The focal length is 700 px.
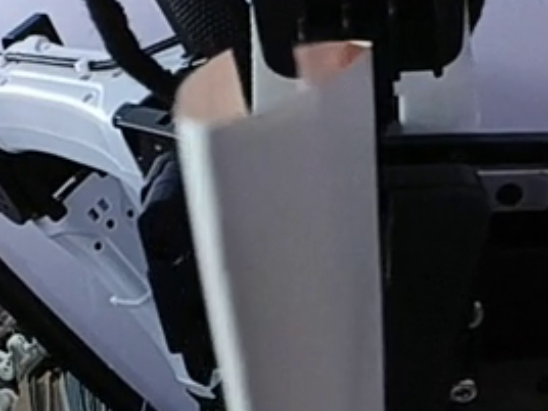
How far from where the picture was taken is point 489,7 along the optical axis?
2.175 feet

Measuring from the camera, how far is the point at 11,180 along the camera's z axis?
1.500 ft

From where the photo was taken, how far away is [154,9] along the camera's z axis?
2.272ft

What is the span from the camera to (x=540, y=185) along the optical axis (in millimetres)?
137

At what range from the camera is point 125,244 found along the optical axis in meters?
0.508

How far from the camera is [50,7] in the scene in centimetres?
70.6

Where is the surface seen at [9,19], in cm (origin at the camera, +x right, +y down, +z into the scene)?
(-28.8, -20.6, 71.4)

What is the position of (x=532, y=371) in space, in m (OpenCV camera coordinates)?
(0.065, 0.041, 0.165)

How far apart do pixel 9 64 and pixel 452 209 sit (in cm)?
36.0

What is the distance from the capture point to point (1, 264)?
809 mm

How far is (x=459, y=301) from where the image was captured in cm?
13.2

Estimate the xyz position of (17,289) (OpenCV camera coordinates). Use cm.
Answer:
(-31.2, 9.4, 81.1)

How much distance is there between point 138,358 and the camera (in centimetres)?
84.4
